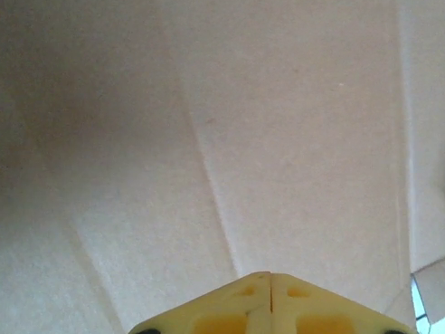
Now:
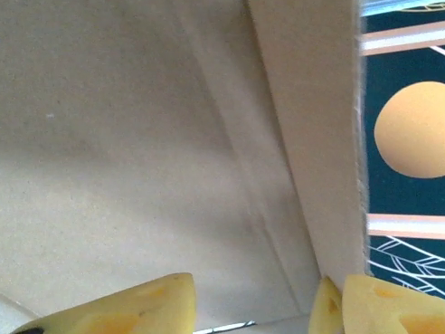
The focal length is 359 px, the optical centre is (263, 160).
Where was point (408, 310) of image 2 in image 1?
on the gripper
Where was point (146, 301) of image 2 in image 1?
on the gripper
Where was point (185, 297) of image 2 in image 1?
on the gripper
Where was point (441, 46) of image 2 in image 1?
out of view
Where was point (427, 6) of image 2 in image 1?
out of view
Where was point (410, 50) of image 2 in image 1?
out of view
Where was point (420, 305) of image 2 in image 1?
on the gripper
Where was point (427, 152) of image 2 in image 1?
out of view
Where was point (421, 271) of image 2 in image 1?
out of view
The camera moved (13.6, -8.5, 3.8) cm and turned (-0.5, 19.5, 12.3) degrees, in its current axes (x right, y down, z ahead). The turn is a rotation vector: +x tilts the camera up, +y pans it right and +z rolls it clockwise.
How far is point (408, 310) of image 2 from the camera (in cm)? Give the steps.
Match in image 1: it moves with the camera, so can't triangulate
Estimated depth ≈ 7.2 cm
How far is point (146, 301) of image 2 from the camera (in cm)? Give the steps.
Match in image 1: it moves with the camera, so can't triangulate
Estimated depth ≈ 7.5 cm
